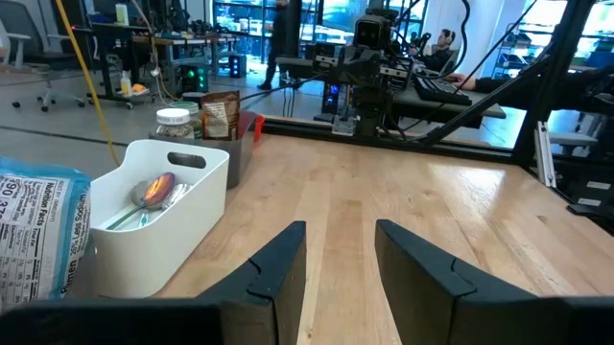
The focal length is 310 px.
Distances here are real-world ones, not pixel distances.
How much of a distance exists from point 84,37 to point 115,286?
4509mm

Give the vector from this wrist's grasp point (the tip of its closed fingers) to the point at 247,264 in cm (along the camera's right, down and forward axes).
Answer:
(-2.4, 0.2, -3.7)

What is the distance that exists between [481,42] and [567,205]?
13.717 feet

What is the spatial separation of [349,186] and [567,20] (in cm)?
53.5

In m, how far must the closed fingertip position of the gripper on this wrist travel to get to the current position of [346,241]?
0.29

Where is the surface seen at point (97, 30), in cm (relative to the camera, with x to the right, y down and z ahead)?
(-239.4, -164.6, 346.7)

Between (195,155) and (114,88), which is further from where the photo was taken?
(114,88)

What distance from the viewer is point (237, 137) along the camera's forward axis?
585mm

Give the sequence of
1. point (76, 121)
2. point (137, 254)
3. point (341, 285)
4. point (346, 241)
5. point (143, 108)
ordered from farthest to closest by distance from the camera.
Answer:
point (143, 108) > point (76, 121) > point (346, 241) > point (341, 285) > point (137, 254)

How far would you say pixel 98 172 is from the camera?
2311mm

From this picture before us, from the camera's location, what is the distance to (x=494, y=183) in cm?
60.6

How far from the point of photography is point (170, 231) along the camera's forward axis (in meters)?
0.28

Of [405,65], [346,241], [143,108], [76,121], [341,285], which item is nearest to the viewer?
[341,285]

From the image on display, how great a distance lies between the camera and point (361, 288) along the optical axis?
12.48 inches

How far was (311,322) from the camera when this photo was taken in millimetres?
274

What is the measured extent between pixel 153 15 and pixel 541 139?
4373mm

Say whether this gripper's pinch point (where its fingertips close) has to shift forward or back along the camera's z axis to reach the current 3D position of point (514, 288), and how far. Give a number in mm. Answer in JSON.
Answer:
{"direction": "back", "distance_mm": 49}

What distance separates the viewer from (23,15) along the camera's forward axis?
3.28 metres

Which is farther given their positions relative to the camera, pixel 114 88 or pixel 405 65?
pixel 114 88

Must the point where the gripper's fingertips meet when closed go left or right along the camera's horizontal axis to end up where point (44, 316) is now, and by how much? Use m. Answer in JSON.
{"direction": "left", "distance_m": 0.041}

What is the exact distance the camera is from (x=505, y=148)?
763 millimetres

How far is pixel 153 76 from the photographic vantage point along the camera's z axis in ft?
13.34

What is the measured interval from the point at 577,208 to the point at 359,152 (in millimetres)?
398

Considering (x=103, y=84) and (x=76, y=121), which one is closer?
(x=76, y=121)

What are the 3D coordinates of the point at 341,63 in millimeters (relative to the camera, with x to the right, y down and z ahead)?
(56, -199, 549)

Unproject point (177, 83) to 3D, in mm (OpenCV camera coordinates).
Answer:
(-1880, -1317, 4420)

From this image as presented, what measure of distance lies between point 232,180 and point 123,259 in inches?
9.67
